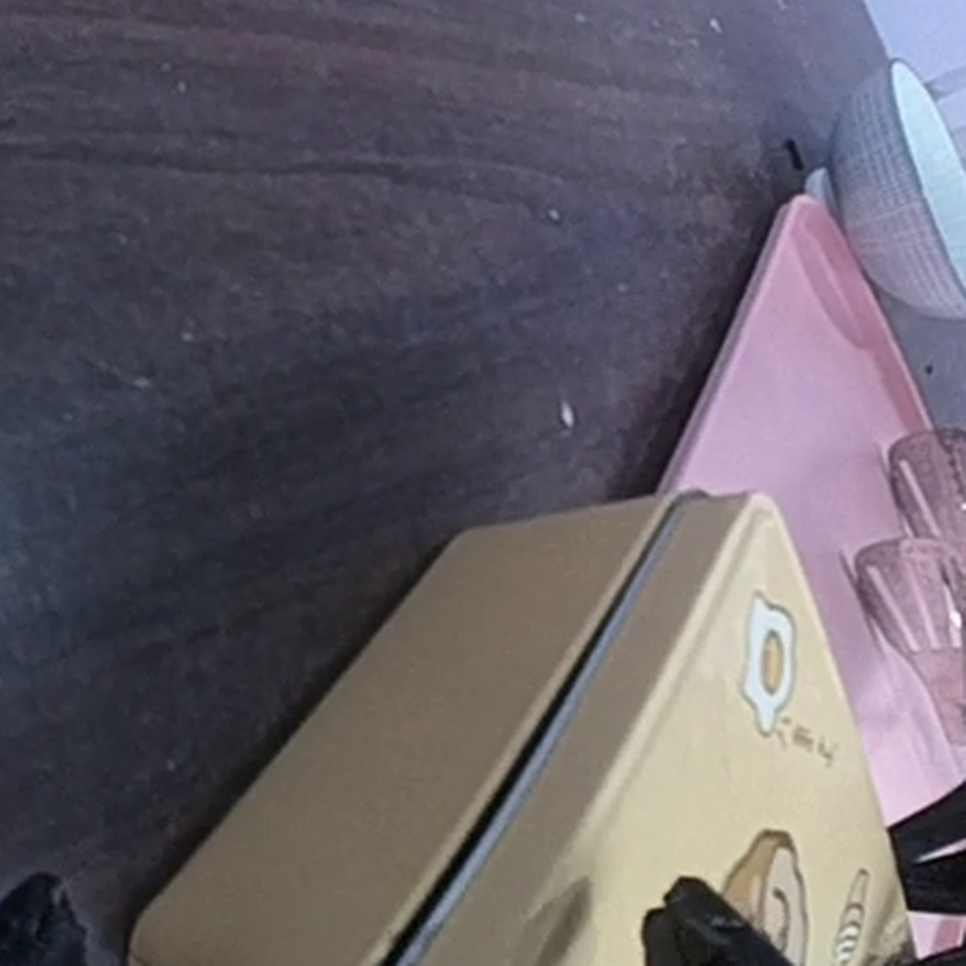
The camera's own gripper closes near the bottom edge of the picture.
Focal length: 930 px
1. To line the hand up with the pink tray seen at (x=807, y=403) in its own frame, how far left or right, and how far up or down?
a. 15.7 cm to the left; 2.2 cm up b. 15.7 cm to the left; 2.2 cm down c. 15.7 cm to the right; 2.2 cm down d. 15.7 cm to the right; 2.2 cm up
c
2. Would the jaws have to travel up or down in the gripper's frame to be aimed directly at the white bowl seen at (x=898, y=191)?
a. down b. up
b
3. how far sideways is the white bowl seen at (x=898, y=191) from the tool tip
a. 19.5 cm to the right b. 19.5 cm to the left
a
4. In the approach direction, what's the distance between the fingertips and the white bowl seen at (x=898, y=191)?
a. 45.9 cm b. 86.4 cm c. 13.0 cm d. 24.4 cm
d
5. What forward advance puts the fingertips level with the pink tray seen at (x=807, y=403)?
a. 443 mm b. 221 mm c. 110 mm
b
